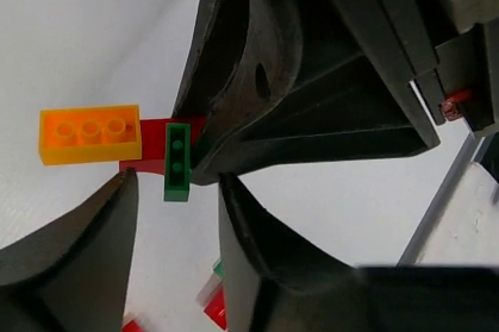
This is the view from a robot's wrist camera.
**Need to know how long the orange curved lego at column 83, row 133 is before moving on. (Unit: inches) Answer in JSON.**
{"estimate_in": 1.2}

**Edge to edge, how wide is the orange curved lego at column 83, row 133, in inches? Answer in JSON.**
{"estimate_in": 0.7}

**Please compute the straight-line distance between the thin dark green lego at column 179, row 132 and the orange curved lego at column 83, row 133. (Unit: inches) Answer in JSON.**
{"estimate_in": 1.2}

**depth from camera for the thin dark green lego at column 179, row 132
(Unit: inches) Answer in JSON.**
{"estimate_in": 6.1}

